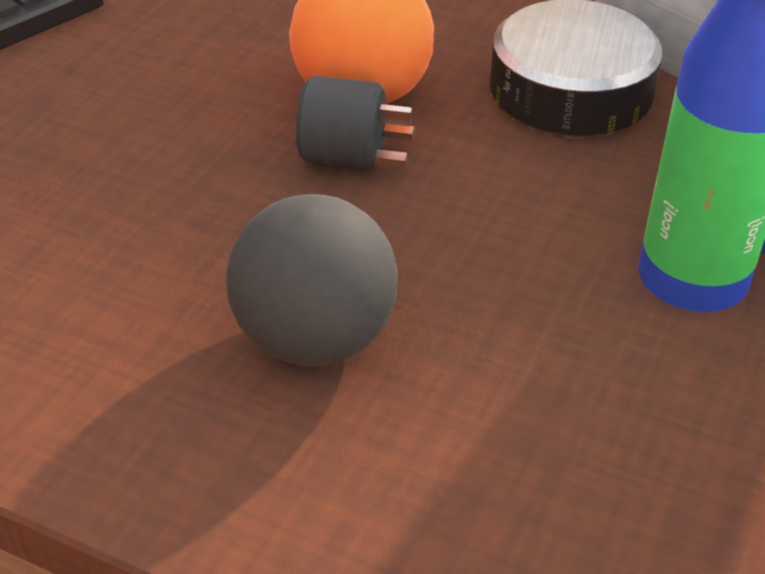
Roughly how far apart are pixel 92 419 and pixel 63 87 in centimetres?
23.6

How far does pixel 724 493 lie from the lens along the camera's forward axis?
0.408m

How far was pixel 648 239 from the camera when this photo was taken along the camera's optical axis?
47.7 centimetres

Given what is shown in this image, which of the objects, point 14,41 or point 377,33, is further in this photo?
point 14,41

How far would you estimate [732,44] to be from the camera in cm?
40.0

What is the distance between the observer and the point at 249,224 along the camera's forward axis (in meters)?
0.430

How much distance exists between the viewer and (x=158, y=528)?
0.396 metres

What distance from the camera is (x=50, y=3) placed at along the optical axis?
0.635 m

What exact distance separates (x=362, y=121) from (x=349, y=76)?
0.128ft

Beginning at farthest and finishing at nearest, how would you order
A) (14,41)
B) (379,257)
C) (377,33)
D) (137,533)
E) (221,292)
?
1. (14,41)
2. (377,33)
3. (221,292)
4. (379,257)
5. (137,533)

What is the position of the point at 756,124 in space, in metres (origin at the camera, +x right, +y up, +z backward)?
(0.136, 0.059, -0.411)

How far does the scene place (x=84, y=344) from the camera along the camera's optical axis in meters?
0.461

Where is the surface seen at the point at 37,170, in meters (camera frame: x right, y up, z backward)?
(-0.166, 0.056, -0.546)

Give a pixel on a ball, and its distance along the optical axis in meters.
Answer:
[311,280], 0.407 meters

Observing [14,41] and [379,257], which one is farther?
[14,41]

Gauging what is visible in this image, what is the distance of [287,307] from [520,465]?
104mm

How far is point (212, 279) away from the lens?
0.490 m

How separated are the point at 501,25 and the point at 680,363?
21.6 centimetres
